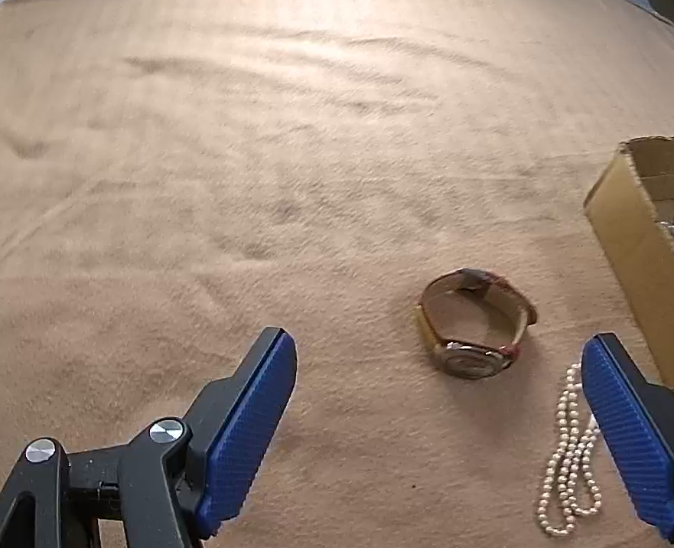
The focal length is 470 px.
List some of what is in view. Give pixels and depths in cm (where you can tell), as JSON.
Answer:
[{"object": "brown-strapped watch", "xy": [475, 324], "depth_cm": 25.0}, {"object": "small pearl strand", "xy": [574, 458]}]

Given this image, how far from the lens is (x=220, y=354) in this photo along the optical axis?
0.234m

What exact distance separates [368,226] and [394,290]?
46 millimetres

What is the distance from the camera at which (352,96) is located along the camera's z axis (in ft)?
1.136

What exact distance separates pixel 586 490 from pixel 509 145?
25.2 cm

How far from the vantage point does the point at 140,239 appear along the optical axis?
0.871 feet

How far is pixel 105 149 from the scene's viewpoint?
300 millimetres

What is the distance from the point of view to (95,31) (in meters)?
0.377

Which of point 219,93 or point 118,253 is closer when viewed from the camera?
point 118,253

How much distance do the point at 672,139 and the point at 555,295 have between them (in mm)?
144

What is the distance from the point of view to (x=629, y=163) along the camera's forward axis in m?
0.236

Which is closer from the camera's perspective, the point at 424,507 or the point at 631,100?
the point at 424,507

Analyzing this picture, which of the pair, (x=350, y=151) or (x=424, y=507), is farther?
(x=350, y=151)

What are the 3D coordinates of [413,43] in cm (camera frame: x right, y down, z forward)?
(6.5, -21.3, 39.5)

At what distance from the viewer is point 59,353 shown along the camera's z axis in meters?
0.224

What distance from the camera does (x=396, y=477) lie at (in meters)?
0.208

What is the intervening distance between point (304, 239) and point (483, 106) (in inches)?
7.78

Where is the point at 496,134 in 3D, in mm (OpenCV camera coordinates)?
(122, -107, 336)
